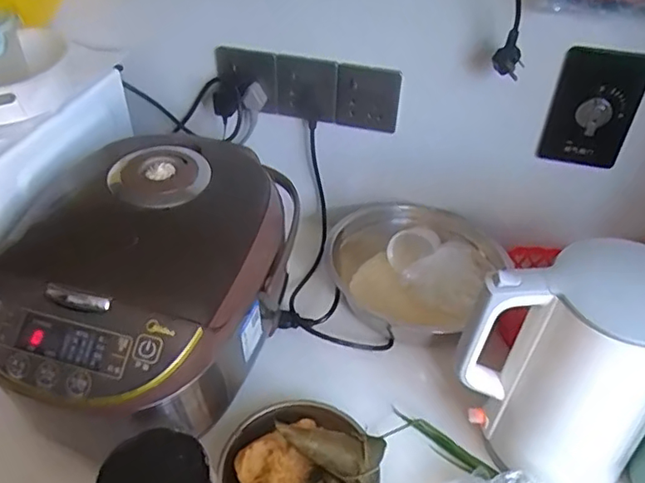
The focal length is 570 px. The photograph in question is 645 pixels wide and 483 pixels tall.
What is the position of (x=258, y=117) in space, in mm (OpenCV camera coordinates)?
(-92, -178, 820)

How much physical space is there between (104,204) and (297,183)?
341 mm

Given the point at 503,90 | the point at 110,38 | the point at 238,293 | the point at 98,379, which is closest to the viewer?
the point at 98,379

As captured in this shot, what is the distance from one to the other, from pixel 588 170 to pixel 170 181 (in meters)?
0.542

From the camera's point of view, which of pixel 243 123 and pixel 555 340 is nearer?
pixel 555 340

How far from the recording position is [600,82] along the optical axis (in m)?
0.688

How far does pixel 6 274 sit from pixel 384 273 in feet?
1.652

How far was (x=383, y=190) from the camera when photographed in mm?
831

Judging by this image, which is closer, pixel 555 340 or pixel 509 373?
pixel 555 340

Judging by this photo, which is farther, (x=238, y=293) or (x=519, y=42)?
(x=519, y=42)

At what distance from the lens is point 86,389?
49.3 cm

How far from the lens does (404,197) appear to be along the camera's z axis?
0.830m

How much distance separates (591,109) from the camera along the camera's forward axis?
2.300ft

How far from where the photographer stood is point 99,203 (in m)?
0.605

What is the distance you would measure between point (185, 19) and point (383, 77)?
303 millimetres

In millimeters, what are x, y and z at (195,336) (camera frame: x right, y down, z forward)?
(-112, 84, 507)

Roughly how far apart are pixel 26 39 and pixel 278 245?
42.9cm

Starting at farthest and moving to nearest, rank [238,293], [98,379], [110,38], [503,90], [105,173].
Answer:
[110,38], [503,90], [105,173], [238,293], [98,379]

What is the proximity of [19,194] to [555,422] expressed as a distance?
61.3 cm

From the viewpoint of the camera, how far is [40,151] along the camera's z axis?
670mm

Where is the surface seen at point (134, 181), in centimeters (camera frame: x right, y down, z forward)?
(-19.9, -6.4, 60.3)

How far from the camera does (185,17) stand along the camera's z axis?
0.819 m

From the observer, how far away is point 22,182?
643mm
